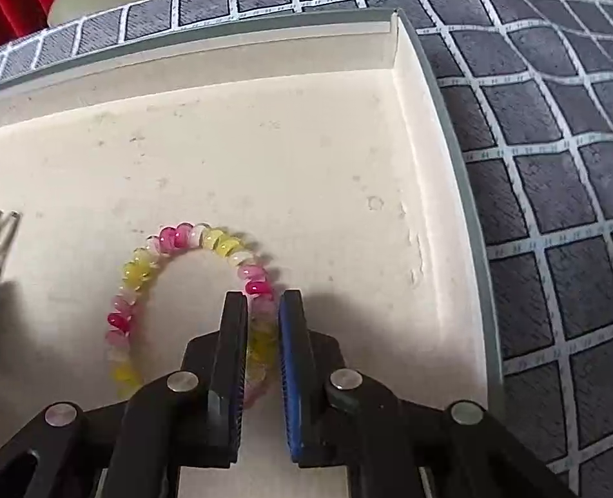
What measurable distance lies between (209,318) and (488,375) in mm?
92

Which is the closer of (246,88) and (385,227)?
(385,227)

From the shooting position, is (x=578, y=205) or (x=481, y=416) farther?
(x=578, y=205)

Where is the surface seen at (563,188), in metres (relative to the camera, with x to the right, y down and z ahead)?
(0.114, -0.023, 0.147)

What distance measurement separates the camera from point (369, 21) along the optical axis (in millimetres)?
149

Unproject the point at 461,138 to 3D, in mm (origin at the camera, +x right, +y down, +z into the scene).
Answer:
(69, -46, 160)

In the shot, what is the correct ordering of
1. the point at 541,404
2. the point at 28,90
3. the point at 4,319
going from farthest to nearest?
1. the point at 28,90
2. the point at 4,319
3. the point at 541,404

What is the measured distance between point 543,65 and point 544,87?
1.9 centimetres

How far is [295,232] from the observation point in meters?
0.148

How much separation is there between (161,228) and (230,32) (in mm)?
92

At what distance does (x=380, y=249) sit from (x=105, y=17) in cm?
24.8

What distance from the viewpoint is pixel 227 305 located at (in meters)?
0.116

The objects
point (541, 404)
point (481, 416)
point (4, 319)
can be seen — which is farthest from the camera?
point (4, 319)

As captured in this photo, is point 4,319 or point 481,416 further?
point 4,319

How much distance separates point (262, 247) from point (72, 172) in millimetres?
106

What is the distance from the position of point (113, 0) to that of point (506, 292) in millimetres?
479

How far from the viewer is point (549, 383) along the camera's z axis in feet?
0.392

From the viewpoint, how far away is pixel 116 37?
0.216m

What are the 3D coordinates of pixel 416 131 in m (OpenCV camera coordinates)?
(0.046, -0.047, 0.153)

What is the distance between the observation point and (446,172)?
126 millimetres

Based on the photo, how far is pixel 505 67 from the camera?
173 millimetres

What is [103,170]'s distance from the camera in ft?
0.544

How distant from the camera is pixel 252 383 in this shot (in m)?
0.125
